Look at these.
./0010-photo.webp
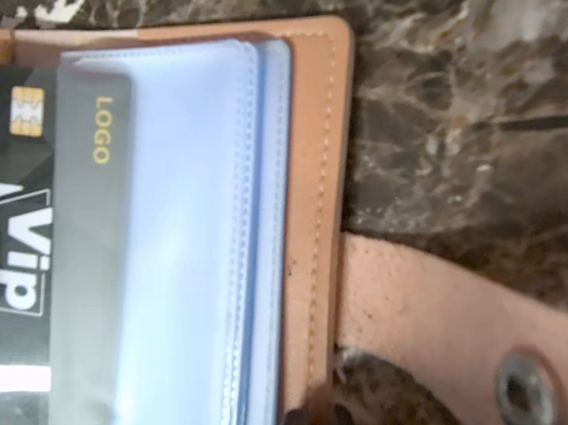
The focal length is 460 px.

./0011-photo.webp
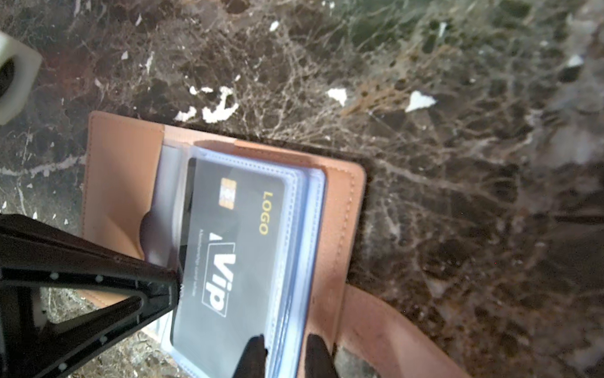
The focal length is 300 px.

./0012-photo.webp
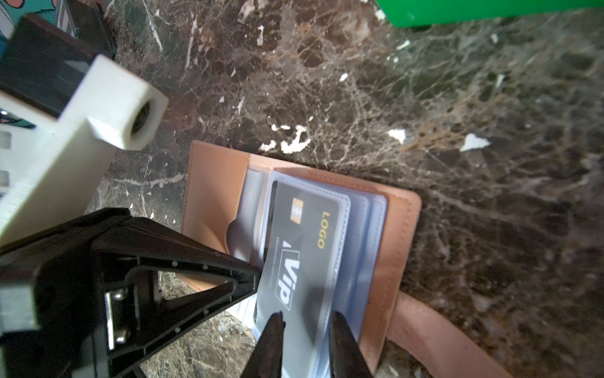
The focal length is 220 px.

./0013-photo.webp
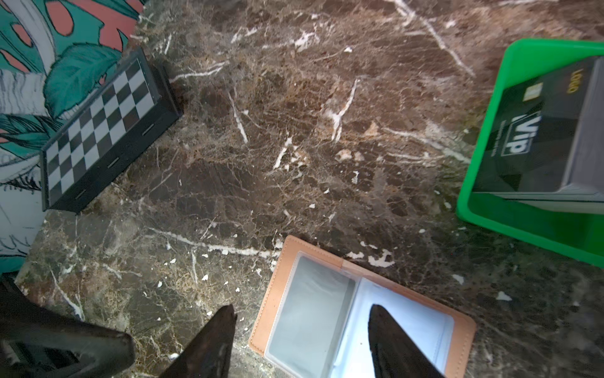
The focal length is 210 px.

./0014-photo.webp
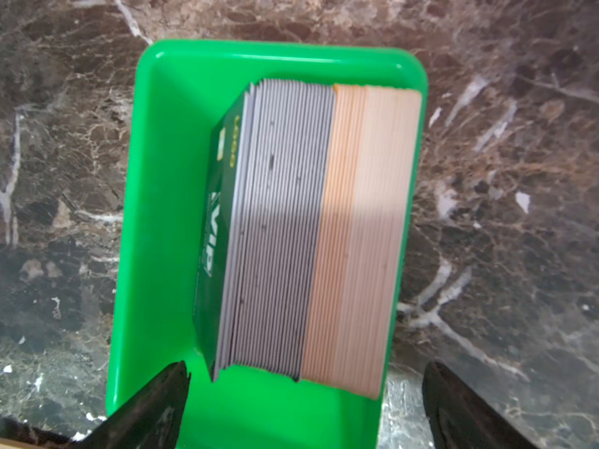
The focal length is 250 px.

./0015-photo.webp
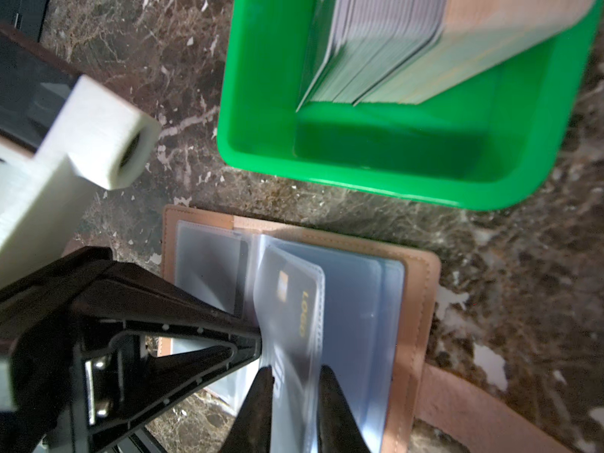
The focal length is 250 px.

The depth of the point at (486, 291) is 92 millimeters.
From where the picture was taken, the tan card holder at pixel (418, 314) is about 96 millimeters away.
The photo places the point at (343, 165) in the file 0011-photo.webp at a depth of 107 millimeters.
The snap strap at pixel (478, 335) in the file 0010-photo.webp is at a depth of 84 millimeters.
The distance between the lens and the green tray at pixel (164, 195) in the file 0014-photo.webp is 97 millimeters.
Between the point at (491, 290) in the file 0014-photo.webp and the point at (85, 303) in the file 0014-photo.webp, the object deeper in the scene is the point at (85, 303) in the file 0014-photo.webp.
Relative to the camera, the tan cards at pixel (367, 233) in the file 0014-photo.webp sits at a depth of 73 millimeters.
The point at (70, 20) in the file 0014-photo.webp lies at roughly 141 millimeters from the camera.
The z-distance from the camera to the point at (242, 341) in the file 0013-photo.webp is 213 millimeters.
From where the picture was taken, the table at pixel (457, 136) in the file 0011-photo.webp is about 96 millimeters away.
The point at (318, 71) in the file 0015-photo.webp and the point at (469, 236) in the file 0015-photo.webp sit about 75 millimeters from each other.
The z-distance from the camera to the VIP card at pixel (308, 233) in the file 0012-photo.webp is 104 millimeters.
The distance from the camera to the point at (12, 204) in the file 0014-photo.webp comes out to 148 millimeters.
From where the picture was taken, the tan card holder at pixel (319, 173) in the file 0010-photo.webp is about 92 millimeters away.
